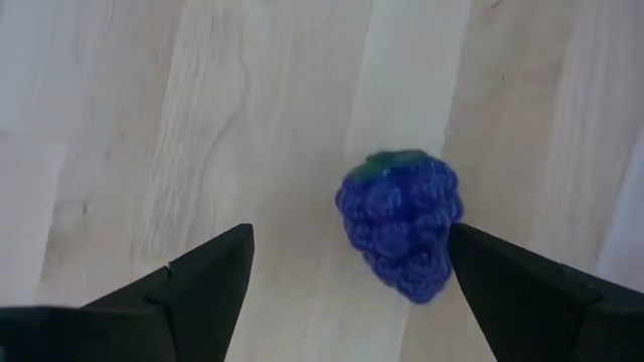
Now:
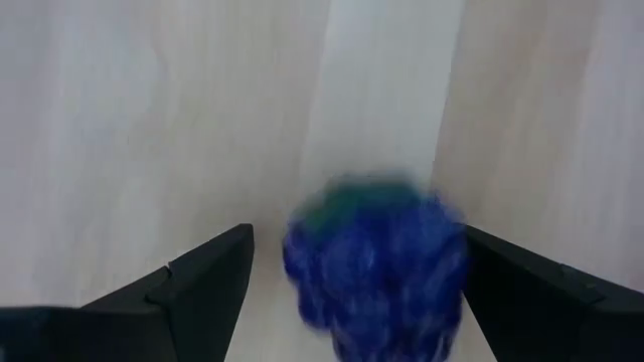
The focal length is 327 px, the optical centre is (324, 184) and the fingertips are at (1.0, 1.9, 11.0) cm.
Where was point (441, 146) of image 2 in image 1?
[448, 136]
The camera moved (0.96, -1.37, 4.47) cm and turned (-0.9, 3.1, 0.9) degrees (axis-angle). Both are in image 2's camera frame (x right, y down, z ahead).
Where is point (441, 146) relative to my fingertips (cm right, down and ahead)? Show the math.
Match in image 1: (448, 136)
Lens distortion: small
Without the rotation = (448, 136) rotated by (0.9, -3.1, -0.9) degrees = (428, 130)
Shift in y = 130 − 146 = -16 px
Pixels from centre = 130 − 184 = -54 px
Depth = (focal length × move down − pixels from centre × move ahead) ÷ shift = (327 × (-1.37) − (-54) × 4.47) ÷ (-16) = (-447.99 − (-241.38)) ÷ (-16) = -206.61 ÷ (-16) = 12.9 cm
Right of the camera = (x − centre x) × depth ÷ focal length = (441 − 324) × 12.9 ÷ 327 = 4.6 cm
Down from the camera = (y − centre y) × depth ÷ focal length = (146 − 184) × 12.9 ÷ 327 = -1.5 cm
Offset = (right, down, depth) − fingertips = (4.6, -1.5, 12.9) − (1.0, 1.9, 11.0) = (3.6, -3.4, 1.9) cm
Between the fingers? no
